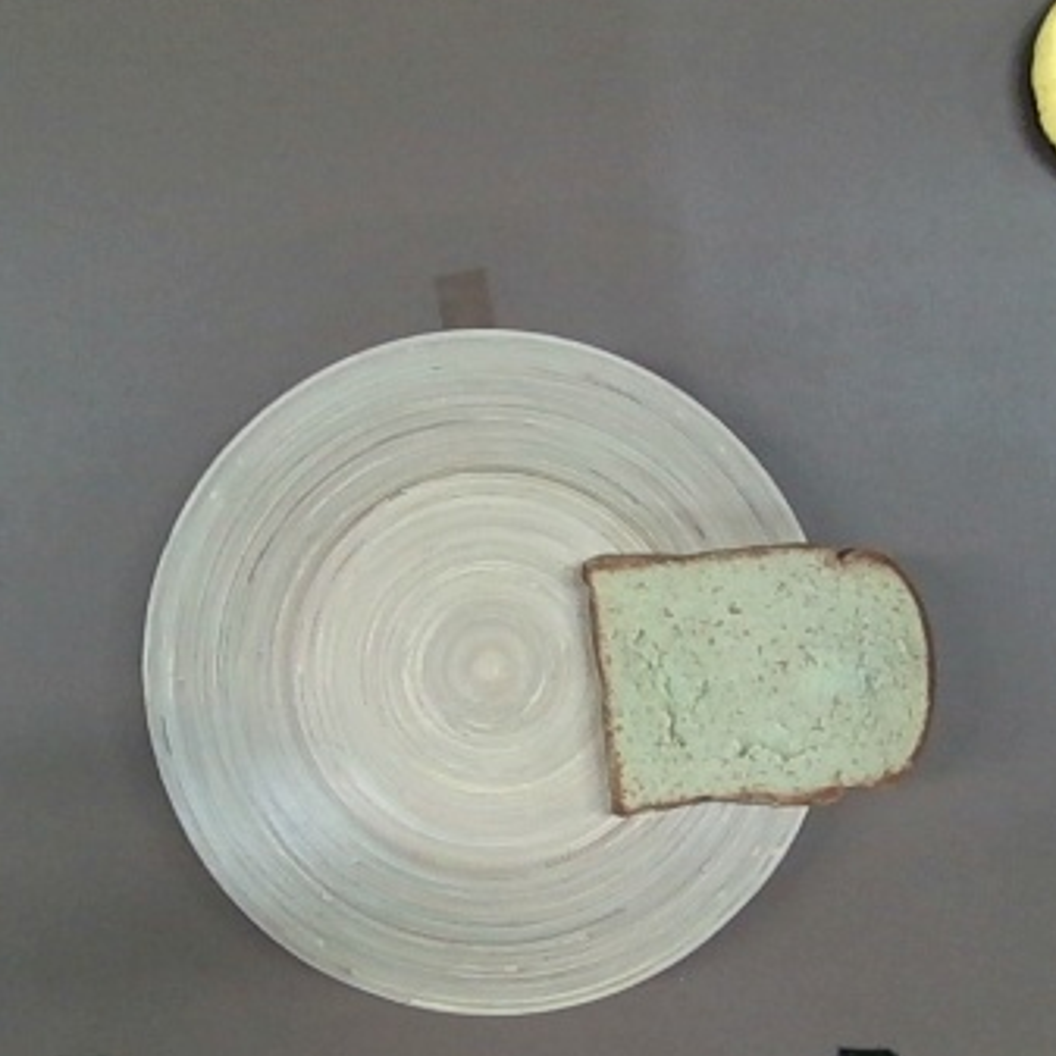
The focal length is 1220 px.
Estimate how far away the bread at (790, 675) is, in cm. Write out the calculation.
True size ≈ 13.9 cm
Opposite edges: (603, 687), (932, 666)
Size in the image = sqrt((932 - 603)^2 + (687 - 666)^2) = 330 px
Distance = focal length * true size / size in the image = 1220 * 13.9 / 330 = 51.4 cm
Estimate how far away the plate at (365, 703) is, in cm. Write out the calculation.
True size ≈ 30.4 cm
Opposite edges: (468, 1013), (476, 330)
Size in the image = sqrt((476 - 468)^2 + (1013 - 330)^2) = 683 px
Distance = focal length * true size / size in the image = 1220 * 30.4 / 683 = 54.3 cm
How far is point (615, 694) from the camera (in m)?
0.537
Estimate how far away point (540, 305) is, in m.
0.553
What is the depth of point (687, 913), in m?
0.546
